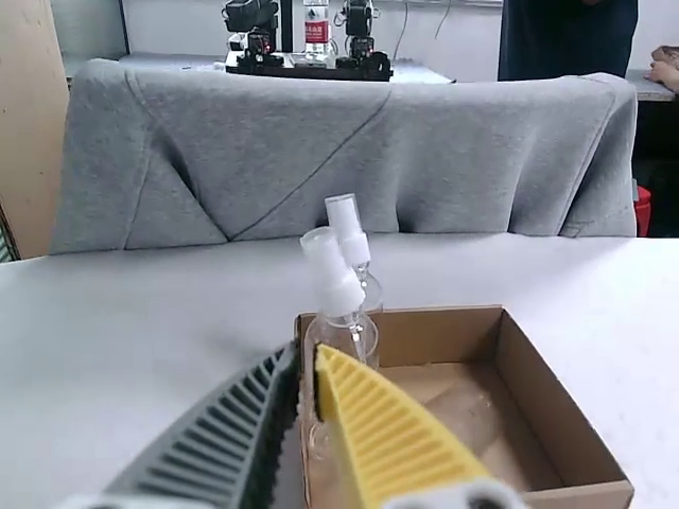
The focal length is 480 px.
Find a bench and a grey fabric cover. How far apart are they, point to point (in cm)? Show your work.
Bench: pixel (127, 317), depth ≈ 40.4 cm
Grey fabric cover: pixel (317, 148), depth ≈ 37.2 cm
Gap in the image plane ≈ 21.0 cm
Depth gap = 40.4 - 37.2 = 3.2 cm
Distance = sqrt(gap in the image plane^2 + depth gap^2) = sqrt(21.0^2 + 3.2^2) = 21.2 cm
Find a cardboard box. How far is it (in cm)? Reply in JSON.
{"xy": [552, 425], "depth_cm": 29.3}
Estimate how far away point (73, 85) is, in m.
0.33
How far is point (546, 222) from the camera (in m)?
0.51
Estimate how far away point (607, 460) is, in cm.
24.3
